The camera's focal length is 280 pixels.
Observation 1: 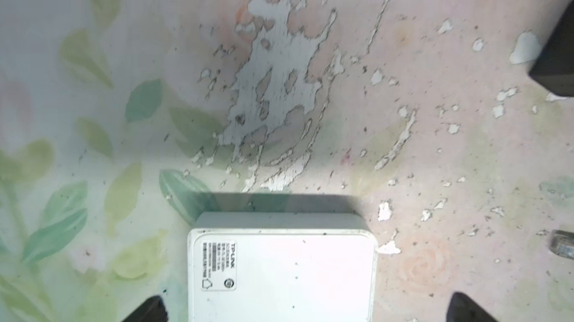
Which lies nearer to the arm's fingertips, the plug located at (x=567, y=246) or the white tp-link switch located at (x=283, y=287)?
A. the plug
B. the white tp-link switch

B

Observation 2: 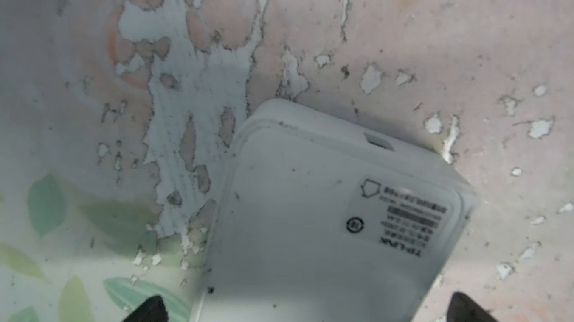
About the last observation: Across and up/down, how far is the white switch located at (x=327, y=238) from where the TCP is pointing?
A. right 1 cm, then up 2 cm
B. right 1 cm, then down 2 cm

A

